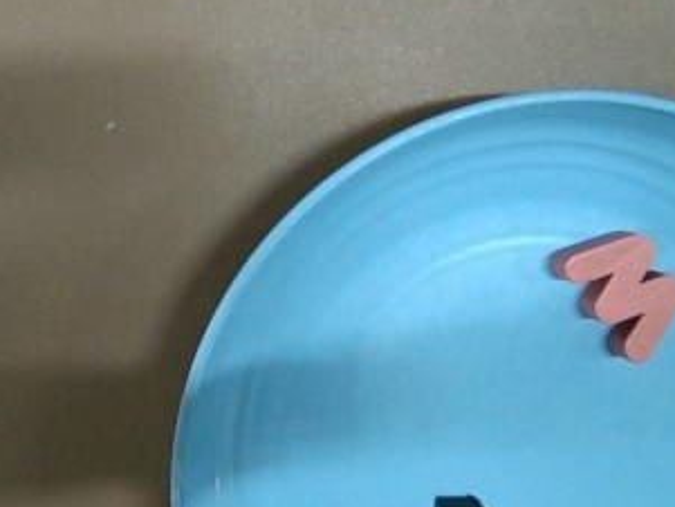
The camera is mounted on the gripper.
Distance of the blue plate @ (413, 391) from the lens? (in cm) About 24.0 centimetres from the camera.
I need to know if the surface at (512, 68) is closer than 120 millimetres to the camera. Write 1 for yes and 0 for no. 0
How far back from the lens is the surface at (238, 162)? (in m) Somewhere near 0.226 metres.
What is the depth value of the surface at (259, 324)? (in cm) Close to 21.9 centimetres.
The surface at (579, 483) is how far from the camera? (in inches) It's about 10.0 inches away.
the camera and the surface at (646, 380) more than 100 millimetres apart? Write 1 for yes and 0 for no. 1
